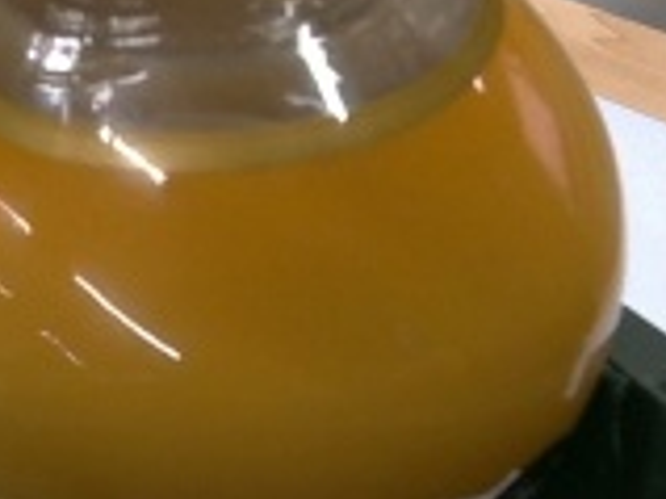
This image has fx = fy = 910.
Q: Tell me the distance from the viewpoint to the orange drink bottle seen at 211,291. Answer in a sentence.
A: The orange drink bottle seen at 211,291 sits about 2.3 in away.
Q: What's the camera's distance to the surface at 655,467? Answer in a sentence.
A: It's 3.2 in away.
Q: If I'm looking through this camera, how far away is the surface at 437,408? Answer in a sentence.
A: That's 2.6 in.
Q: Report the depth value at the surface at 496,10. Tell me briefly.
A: Around 2.9 in.
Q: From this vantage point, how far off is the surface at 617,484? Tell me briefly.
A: Somewhere near 3.3 in.
